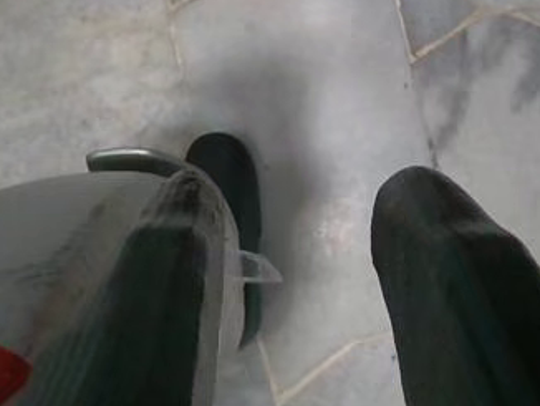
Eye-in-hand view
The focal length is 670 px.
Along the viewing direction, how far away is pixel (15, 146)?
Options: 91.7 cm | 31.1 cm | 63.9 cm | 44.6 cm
63.9 cm
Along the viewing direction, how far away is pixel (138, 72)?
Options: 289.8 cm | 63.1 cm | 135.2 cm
63.1 cm
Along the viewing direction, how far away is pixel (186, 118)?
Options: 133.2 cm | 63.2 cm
63.2 cm
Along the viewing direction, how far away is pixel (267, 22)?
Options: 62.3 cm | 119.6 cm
62.3 cm
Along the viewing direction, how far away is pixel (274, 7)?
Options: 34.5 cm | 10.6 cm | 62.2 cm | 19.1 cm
62.2 cm
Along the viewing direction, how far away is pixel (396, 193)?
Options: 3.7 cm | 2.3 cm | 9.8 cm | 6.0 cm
9.8 cm
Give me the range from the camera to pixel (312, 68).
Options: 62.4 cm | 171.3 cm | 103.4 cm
62.4 cm
